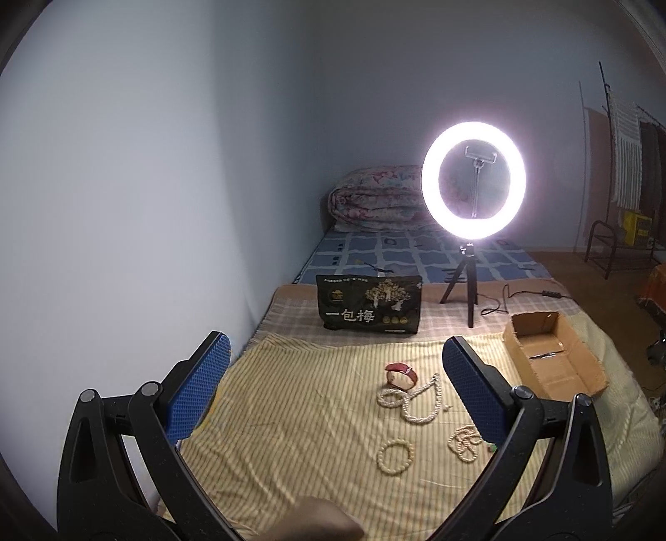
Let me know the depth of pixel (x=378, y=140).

1.558 m

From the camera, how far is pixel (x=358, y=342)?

0.566 m

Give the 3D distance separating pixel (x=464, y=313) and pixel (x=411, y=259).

0.404 m

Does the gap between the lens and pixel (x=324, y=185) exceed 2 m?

no

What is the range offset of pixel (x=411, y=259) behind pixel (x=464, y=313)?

0.375 m

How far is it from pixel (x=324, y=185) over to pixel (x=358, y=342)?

1.062 m

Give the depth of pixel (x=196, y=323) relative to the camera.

0.427 m

